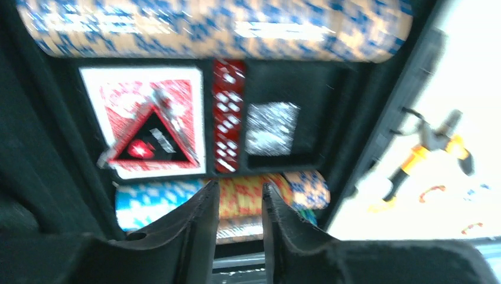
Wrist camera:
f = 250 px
[request] Does the red-backed card deck near column 150, row 123 measure less than 5 inches from side to side? Answer in JSON.
[reply] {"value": true}
[request] need distance the red-backed card deck near column 150, row 123 to the black case near column 350, row 96
(in inches) Answer in JSON.
[reply] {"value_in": 5}
